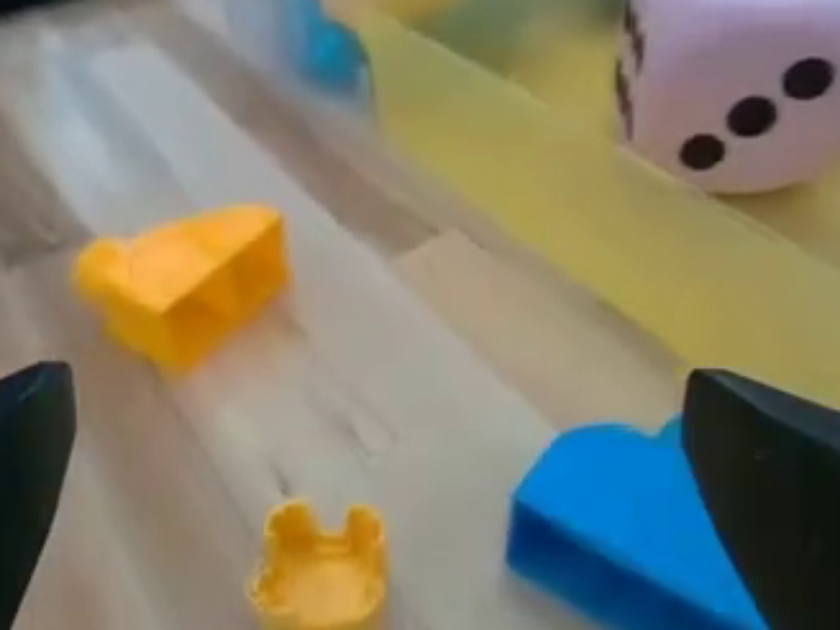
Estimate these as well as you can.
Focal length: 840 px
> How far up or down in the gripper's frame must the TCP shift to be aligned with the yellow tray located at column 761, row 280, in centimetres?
down 3.1 centimetres
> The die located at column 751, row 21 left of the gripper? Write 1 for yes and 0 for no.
0
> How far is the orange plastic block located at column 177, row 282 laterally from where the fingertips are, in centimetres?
left 5.3 centimetres
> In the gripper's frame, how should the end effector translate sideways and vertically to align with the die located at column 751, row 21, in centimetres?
right 14.8 centimetres, up 3.1 centimetres
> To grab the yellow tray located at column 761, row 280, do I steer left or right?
right
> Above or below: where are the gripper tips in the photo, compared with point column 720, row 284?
below
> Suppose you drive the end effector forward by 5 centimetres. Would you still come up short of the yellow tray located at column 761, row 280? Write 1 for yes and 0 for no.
1
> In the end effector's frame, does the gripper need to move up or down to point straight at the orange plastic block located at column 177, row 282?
down
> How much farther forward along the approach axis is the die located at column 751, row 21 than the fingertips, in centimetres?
20.9 centimetres
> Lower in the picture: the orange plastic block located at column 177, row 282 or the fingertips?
the fingertips
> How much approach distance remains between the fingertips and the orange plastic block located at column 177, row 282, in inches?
6.5 inches
